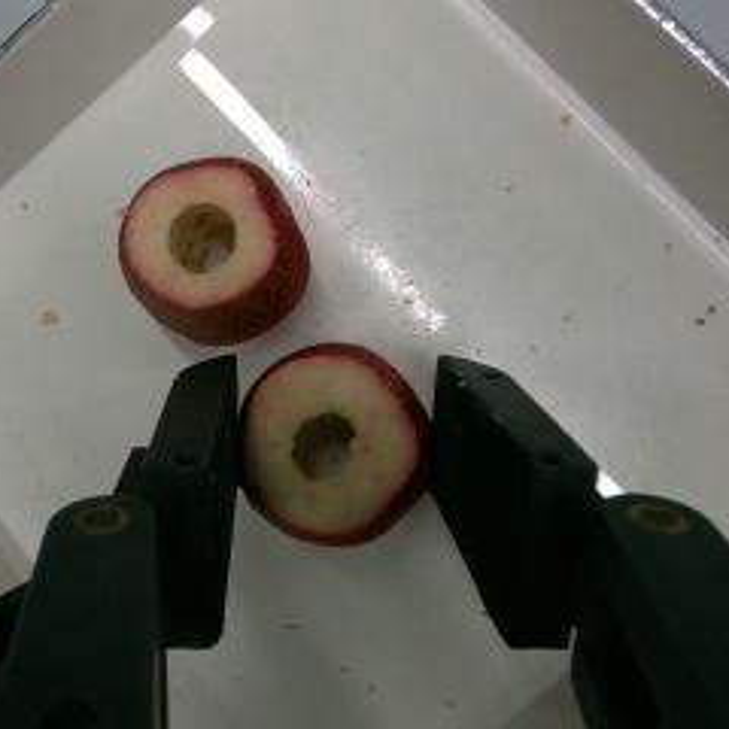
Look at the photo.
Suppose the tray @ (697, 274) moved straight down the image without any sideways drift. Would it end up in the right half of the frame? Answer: Yes
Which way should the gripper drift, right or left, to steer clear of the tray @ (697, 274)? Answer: Left
